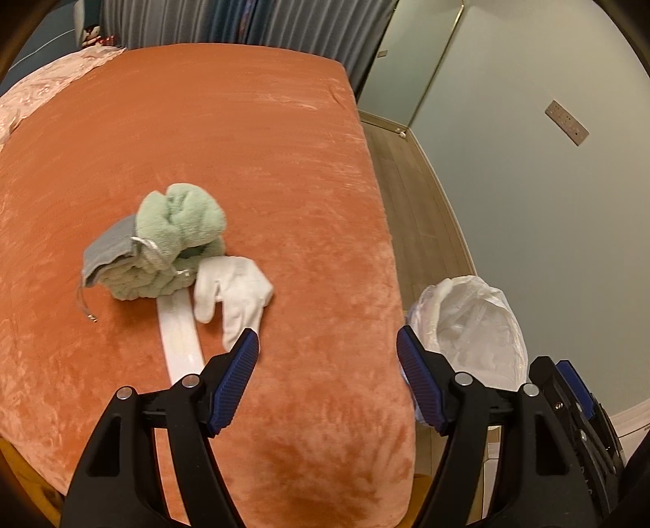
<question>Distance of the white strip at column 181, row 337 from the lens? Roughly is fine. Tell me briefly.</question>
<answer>Depth: 23 centimetres.</answer>
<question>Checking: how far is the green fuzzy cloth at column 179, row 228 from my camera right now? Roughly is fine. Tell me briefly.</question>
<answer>I'd estimate 21 centimetres.</answer>
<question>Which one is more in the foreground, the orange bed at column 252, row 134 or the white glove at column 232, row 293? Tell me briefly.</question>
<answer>Pretty sure it's the white glove.</answer>
